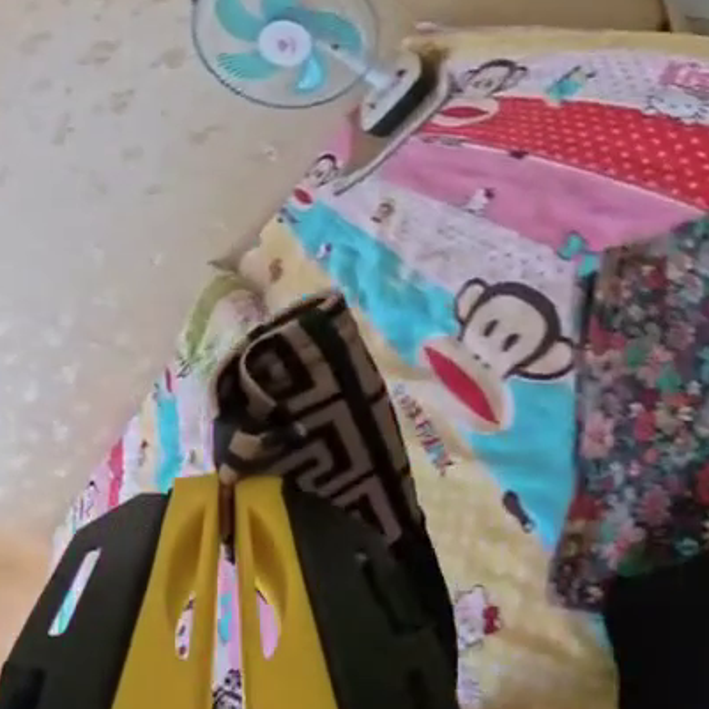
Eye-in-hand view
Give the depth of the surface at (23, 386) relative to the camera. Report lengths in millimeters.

1349 mm

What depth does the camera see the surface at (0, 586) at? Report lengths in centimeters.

154.8 cm

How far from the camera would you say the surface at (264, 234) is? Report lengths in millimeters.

1317 mm

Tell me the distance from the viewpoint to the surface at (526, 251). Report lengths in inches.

22.7 in

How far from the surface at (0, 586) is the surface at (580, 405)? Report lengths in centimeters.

219.8 cm

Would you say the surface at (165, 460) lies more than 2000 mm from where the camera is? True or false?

false

